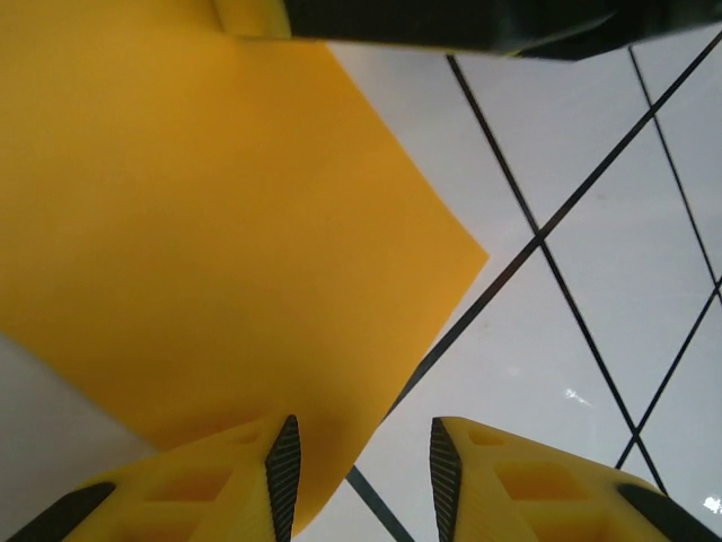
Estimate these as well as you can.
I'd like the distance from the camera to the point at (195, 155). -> 10 cm
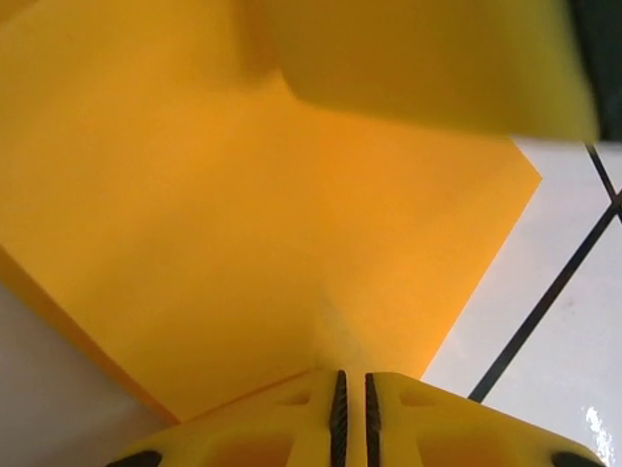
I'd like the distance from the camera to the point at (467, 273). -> 12 cm
